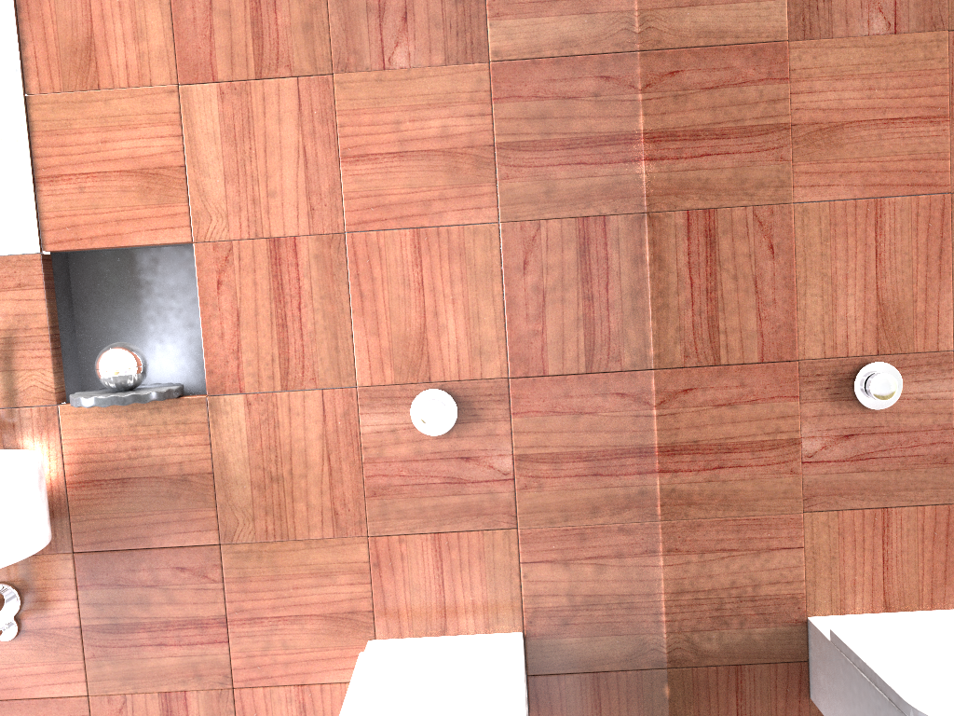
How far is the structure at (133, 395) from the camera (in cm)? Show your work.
Opposite edges: (69, 401), (183, 391)
True size ≈ 24.0 cm
Size in pixels = √((183 - 69)² + (401 - 391)²) = 114 px
Focal length ≈ 830 px
Distance from the camera = focal length × true size / size in pixels = 830 × 24.0 / 114 = 174.7 cm
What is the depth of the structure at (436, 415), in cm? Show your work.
Opposite edges: (409, 412), (457, 412)
True size ≈ 10.0 cm
Size in pixels = 457 - 409 = 48 px
Distance from the camera = focal length × true size / size in pixels = 830 × 10.0 / 48 = 172.9 cm
